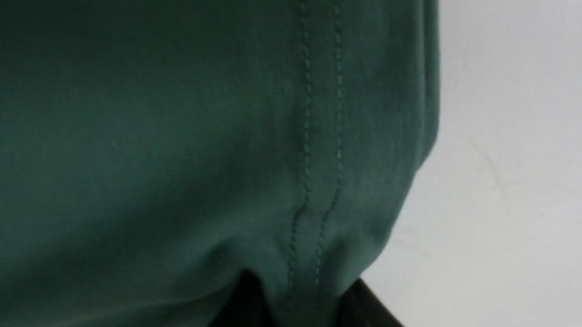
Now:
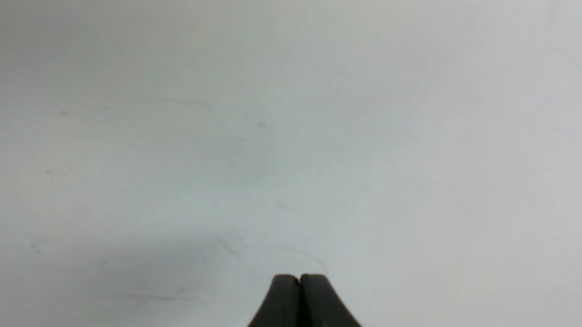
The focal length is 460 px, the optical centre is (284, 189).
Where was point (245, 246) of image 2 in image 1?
[519, 186]
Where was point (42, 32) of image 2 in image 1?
out of view
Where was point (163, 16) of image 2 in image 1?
out of view
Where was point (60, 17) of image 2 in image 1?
out of view
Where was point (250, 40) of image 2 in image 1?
out of view
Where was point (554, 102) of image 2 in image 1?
out of view
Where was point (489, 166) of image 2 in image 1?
out of view
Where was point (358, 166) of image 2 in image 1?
out of view
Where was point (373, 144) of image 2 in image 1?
out of view
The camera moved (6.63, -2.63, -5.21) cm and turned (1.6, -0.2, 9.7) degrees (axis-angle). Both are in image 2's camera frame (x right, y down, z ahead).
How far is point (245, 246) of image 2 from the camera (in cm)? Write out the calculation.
Same point in image 1: (519, 186)
Lens distortion: small
Corrected for the turn = (519, 186) rotated by (-1.6, 0.2, -9.7) degrees = (518, 159)
Parallax in x = 518 - 245 = 273 px
Pixels from centre = 518 - 284 = 234 px
Depth = (focal length × move right - pixels from centre × move ahead) / parallax = (460 × 6.63 - 234 × (-5.21)) / 273 = (3049.8 - (-1219.14)) / 273 = 4268.94 / 273 = 15.6 cm
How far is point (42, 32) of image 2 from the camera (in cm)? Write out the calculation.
Same point in image 1: out of view, so can't triangulate
Depth by eye ≈ 11.9 cm
